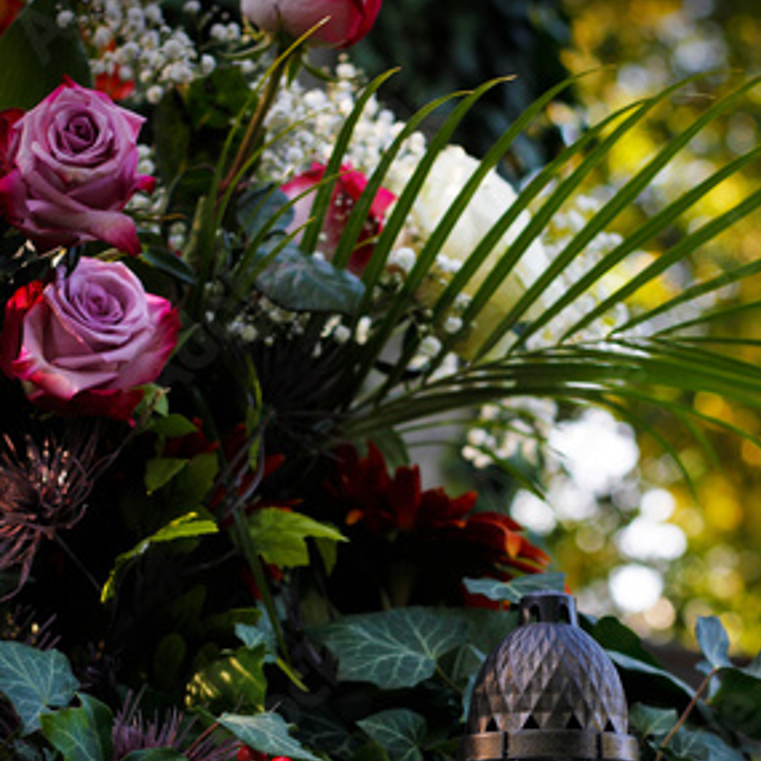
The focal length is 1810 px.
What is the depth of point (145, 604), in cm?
85.6
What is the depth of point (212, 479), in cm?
85.0
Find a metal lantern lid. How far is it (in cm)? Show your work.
Position in the image: (548, 695)
Opposite edges: (522, 602), (572, 759)
Size in the image = sqrt((572 - 522)^2 + (759 - 602)^2) = 165 px
Actual size: about 6.9 cm
Distance from the camera = focal length * actual size / size in the image = 1810 * 6.9 / 165 = 75.7 cm
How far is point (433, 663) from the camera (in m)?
0.88
